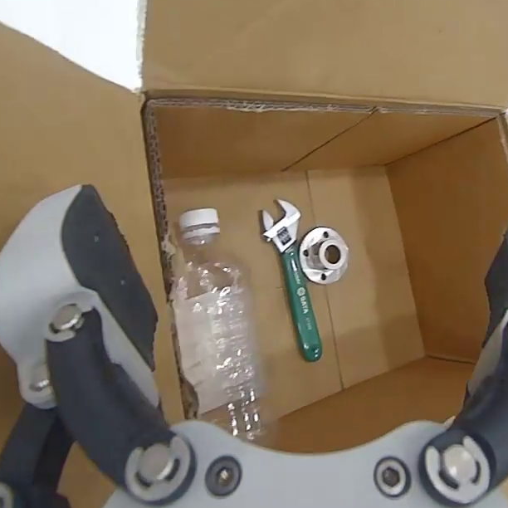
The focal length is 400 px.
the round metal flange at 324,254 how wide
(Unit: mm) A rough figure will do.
50 millimeters

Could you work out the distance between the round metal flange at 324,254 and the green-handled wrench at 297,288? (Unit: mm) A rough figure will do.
41 millimeters

